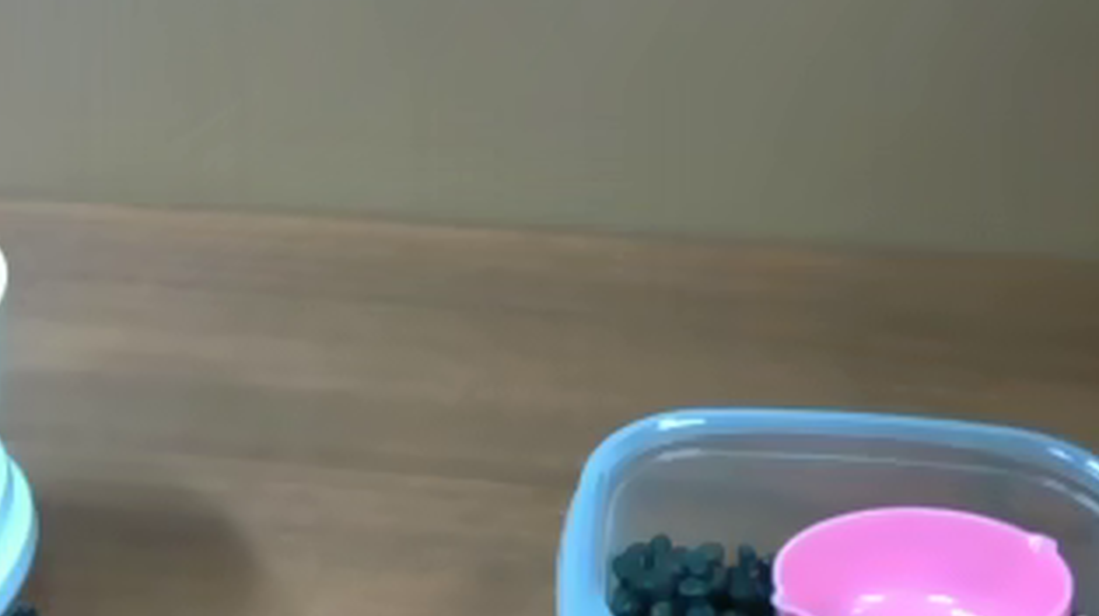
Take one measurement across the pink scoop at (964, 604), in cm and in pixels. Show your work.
Real size ≈ 7.3 cm
Edges: (776, 593), (1070, 611)
Apparent size = sqrt((1070 - 776)^2 + (611 - 593)^2) = 295 px
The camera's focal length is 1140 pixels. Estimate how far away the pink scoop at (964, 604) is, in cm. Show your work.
Depth = focal length * real size / apparent size = 1140 * 7.3 / 295 = 28.2 cm
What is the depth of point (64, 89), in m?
0.623
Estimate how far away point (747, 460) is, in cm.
33.8
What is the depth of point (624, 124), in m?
0.618
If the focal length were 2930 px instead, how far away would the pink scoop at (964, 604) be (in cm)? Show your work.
Depth = focal length * real size / apparent size = 2930 * 7.3 / 295 = 72.5 cm
